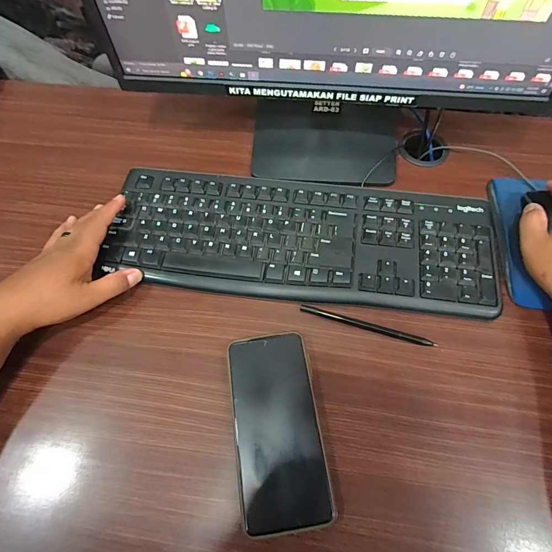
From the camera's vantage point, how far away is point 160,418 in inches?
13.16

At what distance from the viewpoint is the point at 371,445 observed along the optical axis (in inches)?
12.45

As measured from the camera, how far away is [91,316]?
1.263 feet

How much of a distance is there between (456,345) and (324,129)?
1.058 ft

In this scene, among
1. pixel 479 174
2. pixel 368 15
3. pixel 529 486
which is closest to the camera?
pixel 529 486

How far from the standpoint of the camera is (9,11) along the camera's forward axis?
50.3 cm

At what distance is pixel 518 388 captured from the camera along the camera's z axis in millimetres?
336

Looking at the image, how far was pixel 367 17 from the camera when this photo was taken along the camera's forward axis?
1.125ft

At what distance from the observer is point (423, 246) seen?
38.5 cm

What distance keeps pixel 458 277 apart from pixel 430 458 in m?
0.180

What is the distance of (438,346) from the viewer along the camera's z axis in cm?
35.1

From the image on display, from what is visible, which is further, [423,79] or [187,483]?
[423,79]

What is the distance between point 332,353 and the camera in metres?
0.355

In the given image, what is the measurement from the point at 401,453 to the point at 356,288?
160mm

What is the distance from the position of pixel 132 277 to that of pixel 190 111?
29.7 centimetres

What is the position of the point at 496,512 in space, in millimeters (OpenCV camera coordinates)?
(185, 199, 292)

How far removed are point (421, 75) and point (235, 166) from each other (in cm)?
24.1

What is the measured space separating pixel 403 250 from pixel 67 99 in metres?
0.555

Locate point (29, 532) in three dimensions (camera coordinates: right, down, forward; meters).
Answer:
(-0.207, 0.216, 0.298)

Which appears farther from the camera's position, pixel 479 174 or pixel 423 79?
pixel 479 174

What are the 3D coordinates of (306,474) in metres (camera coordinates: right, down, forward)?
(0.026, 0.169, 0.298)

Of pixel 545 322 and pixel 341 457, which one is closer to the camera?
pixel 341 457

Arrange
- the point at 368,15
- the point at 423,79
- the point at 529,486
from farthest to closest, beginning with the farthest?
1. the point at 423,79
2. the point at 368,15
3. the point at 529,486
